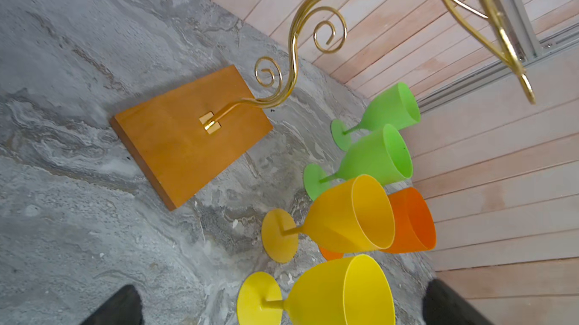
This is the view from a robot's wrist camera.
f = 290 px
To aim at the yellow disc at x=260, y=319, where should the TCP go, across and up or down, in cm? left 2.8 / down 26.9
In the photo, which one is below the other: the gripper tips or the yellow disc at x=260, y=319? the yellow disc at x=260, y=319
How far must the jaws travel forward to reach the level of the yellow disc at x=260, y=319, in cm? 15.9
